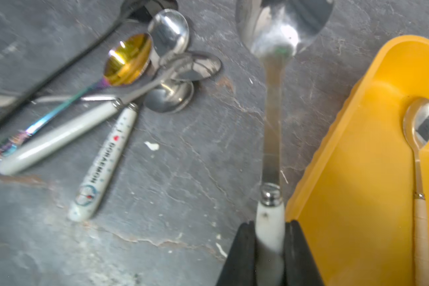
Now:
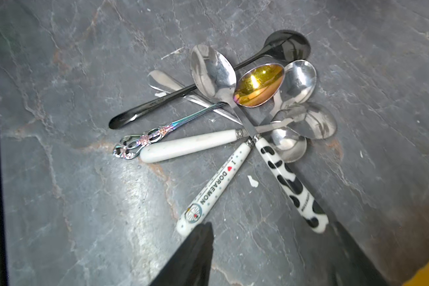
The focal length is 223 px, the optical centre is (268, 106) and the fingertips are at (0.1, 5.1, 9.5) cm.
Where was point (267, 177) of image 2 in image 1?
[165, 135]
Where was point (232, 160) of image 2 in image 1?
[117, 129]
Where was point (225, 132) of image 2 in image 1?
[100, 106]
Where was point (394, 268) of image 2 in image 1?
[301, 159]
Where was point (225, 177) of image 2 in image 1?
[113, 148]
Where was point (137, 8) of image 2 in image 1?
out of view
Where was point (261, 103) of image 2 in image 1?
[135, 77]
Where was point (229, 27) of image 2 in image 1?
[73, 3]
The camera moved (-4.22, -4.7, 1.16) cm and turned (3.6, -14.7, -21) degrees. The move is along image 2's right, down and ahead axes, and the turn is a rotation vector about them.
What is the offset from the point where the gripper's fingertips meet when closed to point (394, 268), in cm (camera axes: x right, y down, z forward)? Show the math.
Same point in image 1: (301, 159)
Lens distortion: small, but non-square pixels can throw off triangulation
Depth by eye ~ 18.3 cm
Right of the camera ~ 10.4 cm
Down from the camera ~ 12.5 cm
From the fingertips = (right, down, depth) - fingertips = (10.4, 12.5, 18.3) - (0.1, 5.1, 9.5) = (10.3, 7.4, 8.8) cm
Between the fingers? no
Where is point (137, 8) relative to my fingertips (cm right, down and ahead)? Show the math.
Same point in image 1: out of view, so can't triangulate
Depth by eye ~ 24.6 cm
Right of the camera ~ -14.4 cm
Down from the camera ~ -10.1 cm
From the fingertips = (right, down, depth) - fingertips = (-14.4, -10.1, 24.6) - (0.1, 5.1, 9.5) = (-14.5, -15.2, 15.1) cm
Between the fingers? no
